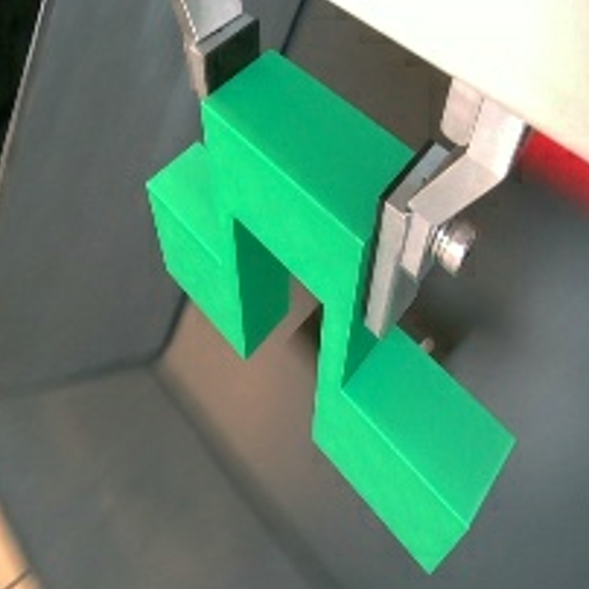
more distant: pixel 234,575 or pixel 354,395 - pixel 234,575
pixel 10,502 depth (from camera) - 18 inches
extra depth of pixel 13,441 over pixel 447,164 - 15 inches
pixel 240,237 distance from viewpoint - 7 inches
